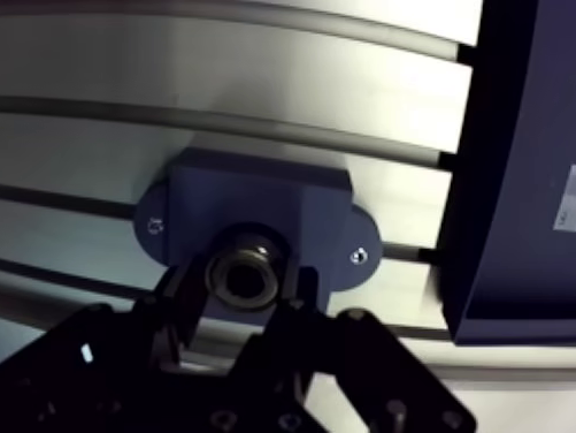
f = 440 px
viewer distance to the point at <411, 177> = 20 cm
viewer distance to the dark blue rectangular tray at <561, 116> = 17 cm
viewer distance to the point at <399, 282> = 22 cm
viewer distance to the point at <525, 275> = 21 cm
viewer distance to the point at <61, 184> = 21 cm
